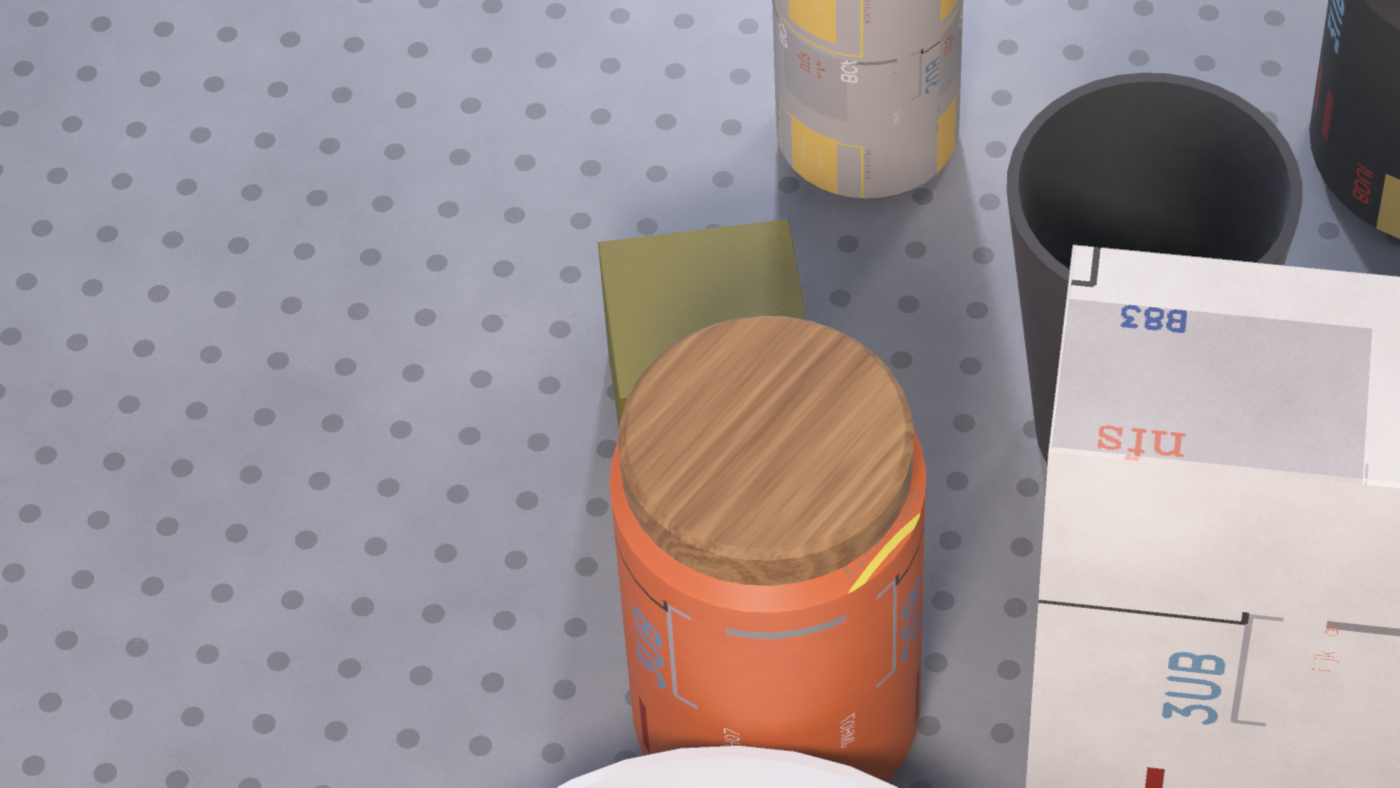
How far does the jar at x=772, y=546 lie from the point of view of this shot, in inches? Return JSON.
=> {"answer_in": 35.3}
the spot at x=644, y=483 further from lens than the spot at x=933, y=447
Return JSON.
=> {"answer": false}
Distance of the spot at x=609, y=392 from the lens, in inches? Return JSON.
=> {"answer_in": 42.6}
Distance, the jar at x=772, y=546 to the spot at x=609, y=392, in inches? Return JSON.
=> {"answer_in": 7.7}
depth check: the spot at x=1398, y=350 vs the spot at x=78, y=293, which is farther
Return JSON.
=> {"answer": "spot at x=78, y=293"}
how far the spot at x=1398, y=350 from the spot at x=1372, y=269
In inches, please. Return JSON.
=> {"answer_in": 10.3}
